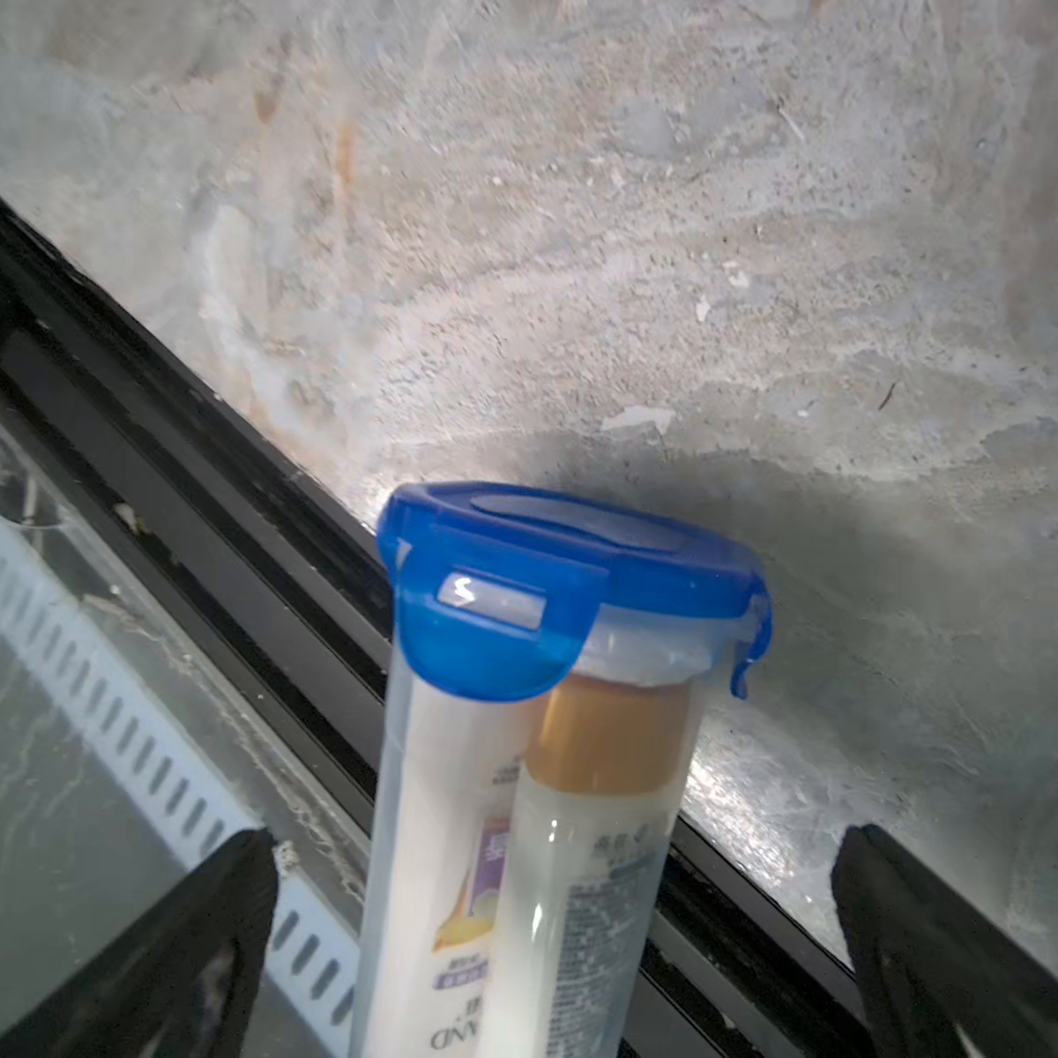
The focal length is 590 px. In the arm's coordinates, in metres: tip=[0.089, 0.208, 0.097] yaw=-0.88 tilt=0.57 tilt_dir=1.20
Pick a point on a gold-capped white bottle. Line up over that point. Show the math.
Gold-capped white bottle: at (606, 741)
Spot straight below the gripper: (575, 813)
Error right in the picture ≈ 0.006 m
Error up in the picture ≈ 0.013 m
Picture right, in the arm's axes = (cos(yaw), sin(yaw)) = (cos(-0.88), sin(-0.88)) = (0.637, -0.771)
Picture up, in the arm's axes = (-sin(yaw), cos(yaw)) = (0.771, 0.637)
Move = error right × picture right + error up × picture up = 0.006 × (0.637, -0.771) + 0.013 × (0.771, 0.637) = (0.014, 0.004) m
New position = tip + move = (0.089, 0.208) + (0.014, 0.004) = (0.103, 0.212) m
Distance to move = √(0.014² + 0.004²) = 0.015 m
Already lined up (within 0.02 m)? 0.015 < 0.02, so yes
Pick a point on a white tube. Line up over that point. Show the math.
White tube: at (443, 825)
Spot straight below the gripper: (575, 813)
Error right in the picture ≈ -0.025 m
Error up in the picture ≈ -0.004 m
Picture right, in the arm's axes = (cos(yaw), sin(yaw)) = (cos(-0.88), sin(-0.88)) = (0.637, -0.771)
Picture up, in the arm's axes = (-sin(yaw), cos(yaw)) = (0.771, 0.637)
Move = error right × picture right + error up × picture up = -0.025 × (0.637, -0.771) + (-0.004) × (0.771, 0.637) = (-0.019, 0.017) m
New position = tip + move = (0.089, 0.208) + (-0.019, 0.017) = (0.070, 0.225) m
Distance to move = √((-0.019)² + 0.017²) = 0.025 m
Already lined up (within 0.02 m)? 0.025 ≥ 0.02, so no
